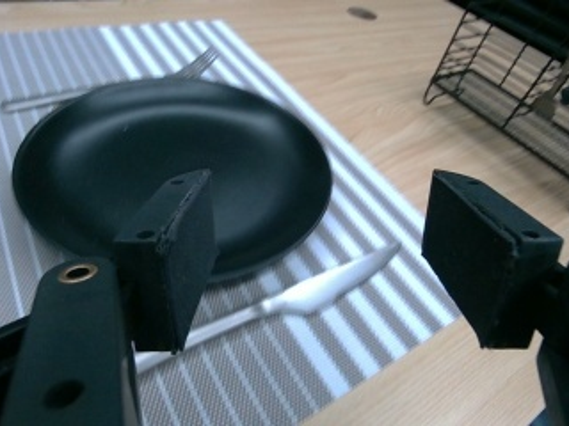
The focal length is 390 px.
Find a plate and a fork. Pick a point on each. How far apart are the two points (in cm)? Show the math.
Plate: at (144, 130), depth ≈ 31.4 cm
Fork: at (11, 105), depth ≈ 31.9 cm
Gap in the image plane ≈ 11.6 cm
Depth gap = 31.9 - 31.4 = 0.5 cm
Distance = √(gap in the image plane² + depth gap²) = √(11.6² + 0.5²) = 11.6 cm
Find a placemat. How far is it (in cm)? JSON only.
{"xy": [260, 377], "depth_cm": 21.0}
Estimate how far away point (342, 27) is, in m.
0.562
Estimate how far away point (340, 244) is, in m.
0.283
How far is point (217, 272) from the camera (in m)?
0.223
